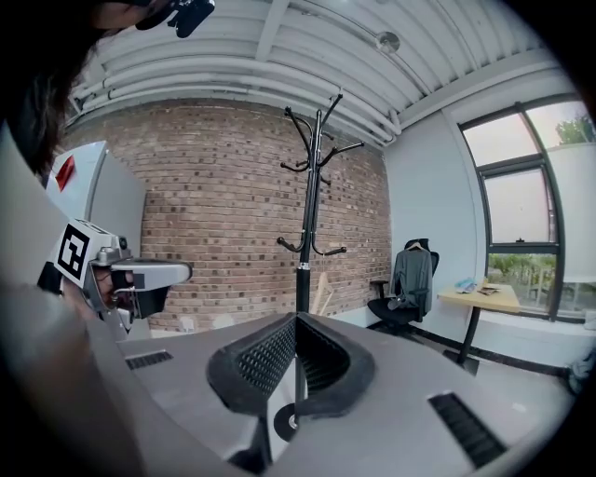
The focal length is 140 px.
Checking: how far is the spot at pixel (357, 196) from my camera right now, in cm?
151.5 cm
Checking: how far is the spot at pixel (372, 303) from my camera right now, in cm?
144.7 cm
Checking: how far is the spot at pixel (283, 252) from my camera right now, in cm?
116.1 cm
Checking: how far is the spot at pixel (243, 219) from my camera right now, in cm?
103.8 cm
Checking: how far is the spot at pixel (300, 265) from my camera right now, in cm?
49.0 cm
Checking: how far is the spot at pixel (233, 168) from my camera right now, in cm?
100.7 cm
